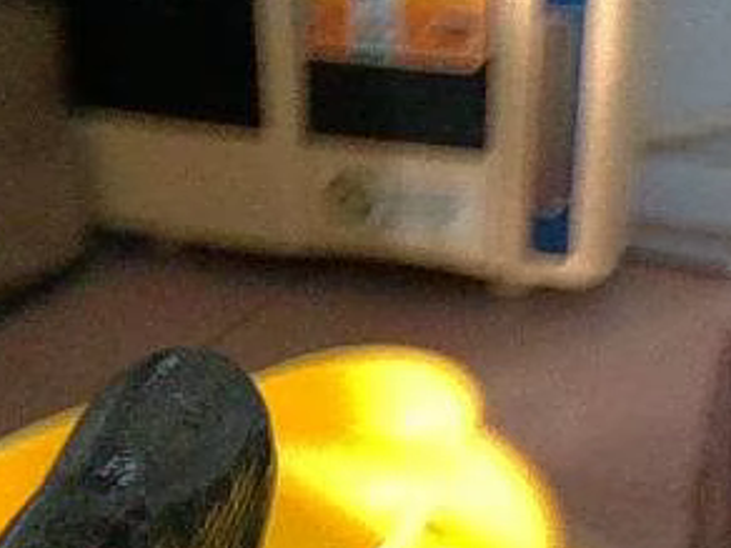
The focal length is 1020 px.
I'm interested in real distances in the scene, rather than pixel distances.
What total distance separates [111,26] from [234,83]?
0.05 meters

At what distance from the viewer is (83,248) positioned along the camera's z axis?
1.400 feet

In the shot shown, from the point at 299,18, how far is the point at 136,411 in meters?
0.31

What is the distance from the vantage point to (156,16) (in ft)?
1.30

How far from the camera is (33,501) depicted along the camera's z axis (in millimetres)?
76

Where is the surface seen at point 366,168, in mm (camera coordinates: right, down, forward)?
(2, -38, 388)

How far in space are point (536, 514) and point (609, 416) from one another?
163mm

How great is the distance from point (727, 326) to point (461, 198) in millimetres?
123

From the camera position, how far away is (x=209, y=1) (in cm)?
38.8

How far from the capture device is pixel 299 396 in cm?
23.0

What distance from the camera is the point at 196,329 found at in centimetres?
39.0

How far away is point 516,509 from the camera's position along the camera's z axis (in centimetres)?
18.2

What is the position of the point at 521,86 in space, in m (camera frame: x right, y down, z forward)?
(0.055, -0.066, 0.361)

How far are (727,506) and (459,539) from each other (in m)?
0.12

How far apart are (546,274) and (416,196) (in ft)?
0.18

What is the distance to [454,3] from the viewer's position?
1.180 feet

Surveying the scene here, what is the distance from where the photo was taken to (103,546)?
0.230 feet

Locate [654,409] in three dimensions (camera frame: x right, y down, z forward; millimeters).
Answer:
(99, 46, 337)
